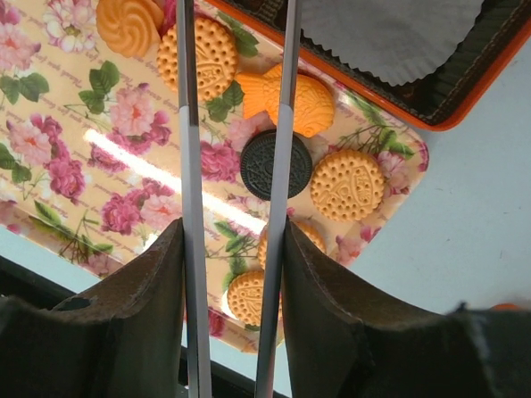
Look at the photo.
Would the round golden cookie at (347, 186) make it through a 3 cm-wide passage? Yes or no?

No.

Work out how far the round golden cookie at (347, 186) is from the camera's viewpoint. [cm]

24.8

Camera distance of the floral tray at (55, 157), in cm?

27.5

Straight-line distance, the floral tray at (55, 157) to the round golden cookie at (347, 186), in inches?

8.0

